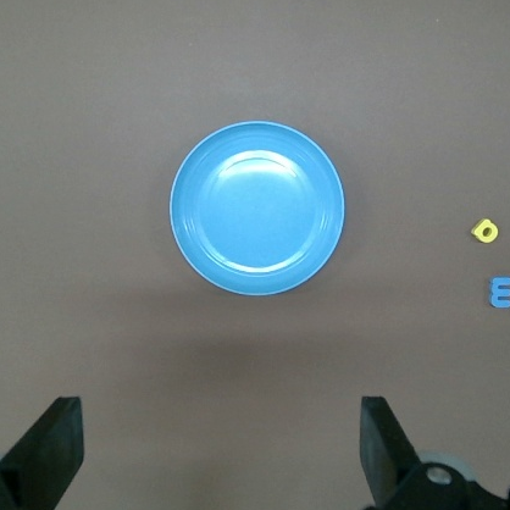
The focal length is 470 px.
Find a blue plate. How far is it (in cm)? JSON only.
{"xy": [258, 193], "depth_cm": 55.4}
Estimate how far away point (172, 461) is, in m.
0.589
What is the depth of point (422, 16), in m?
0.541
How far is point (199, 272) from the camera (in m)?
0.547
